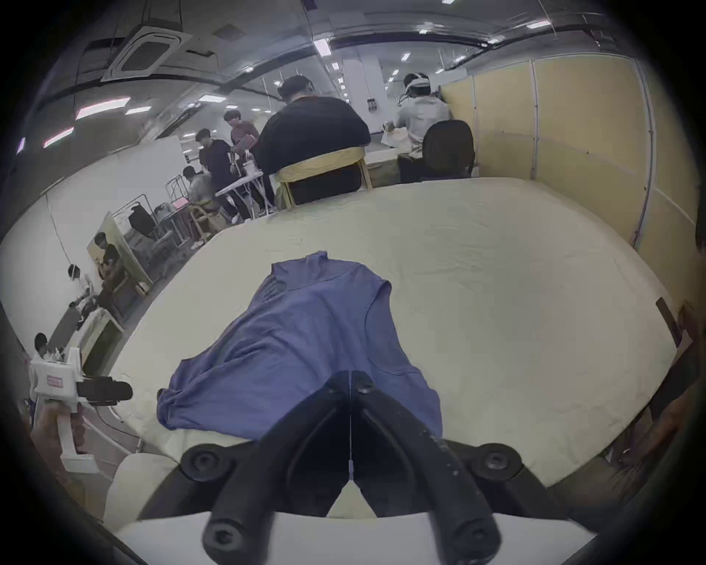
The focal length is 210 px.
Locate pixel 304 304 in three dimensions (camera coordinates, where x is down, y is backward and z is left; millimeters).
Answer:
(45, -435, 103)

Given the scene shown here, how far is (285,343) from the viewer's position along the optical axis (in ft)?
1.205

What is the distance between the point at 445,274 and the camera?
1.348 ft

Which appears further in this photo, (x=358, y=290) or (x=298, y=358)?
(x=358, y=290)

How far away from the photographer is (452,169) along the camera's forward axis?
123.6 centimetres

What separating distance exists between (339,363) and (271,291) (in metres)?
0.285

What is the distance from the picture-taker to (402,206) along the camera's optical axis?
2.436 feet

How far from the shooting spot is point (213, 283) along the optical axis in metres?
0.623

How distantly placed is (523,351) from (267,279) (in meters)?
0.593

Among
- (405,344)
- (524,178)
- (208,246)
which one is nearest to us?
(405,344)

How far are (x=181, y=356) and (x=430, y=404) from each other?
555 millimetres

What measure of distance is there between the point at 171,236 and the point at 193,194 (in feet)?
3.345

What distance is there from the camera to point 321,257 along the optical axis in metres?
0.550

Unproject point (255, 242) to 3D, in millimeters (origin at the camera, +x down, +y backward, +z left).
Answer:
(-168, -803, 409)

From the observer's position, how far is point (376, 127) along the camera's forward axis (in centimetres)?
494.1

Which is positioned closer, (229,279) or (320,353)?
(320,353)

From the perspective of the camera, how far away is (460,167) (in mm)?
1228

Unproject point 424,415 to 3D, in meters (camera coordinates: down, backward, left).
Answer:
(0.167, -0.219, -0.090)

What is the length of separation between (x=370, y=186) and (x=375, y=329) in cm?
109.6

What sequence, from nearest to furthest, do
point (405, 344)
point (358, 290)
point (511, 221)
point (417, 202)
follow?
1. point (405, 344)
2. point (358, 290)
3. point (511, 221)
4. point (417, 202)

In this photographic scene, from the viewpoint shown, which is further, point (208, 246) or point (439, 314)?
point (208, 246)

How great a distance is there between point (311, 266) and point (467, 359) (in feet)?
1.352

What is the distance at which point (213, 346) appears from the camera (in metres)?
0.391
